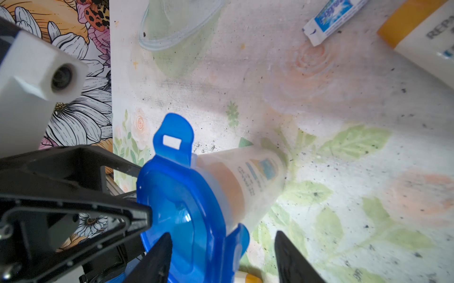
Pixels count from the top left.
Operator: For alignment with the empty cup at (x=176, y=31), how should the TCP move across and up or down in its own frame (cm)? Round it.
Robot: 9 to the left / 13 up
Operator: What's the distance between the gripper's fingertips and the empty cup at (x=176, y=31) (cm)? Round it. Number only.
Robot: 32
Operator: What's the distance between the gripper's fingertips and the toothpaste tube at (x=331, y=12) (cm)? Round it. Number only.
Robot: 20
